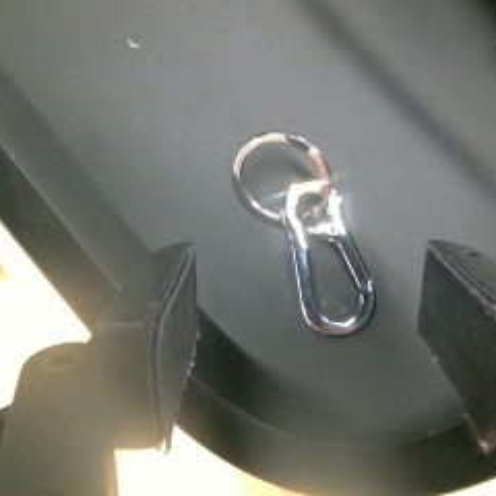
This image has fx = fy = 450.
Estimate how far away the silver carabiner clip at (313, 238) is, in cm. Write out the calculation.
Physical size: about 6.8 cm
Opposite edges: (260, 137), (360, 325)
Size in pixels = sqrt((360 - 260)^2 + (325 - 137)^2) = 213 px
Depth = focal length * physical size / size in pixels = 450 * 6.8 / 213 = 14.4 cm
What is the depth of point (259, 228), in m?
0.144
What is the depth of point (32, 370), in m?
0.065
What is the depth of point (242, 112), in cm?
14.4
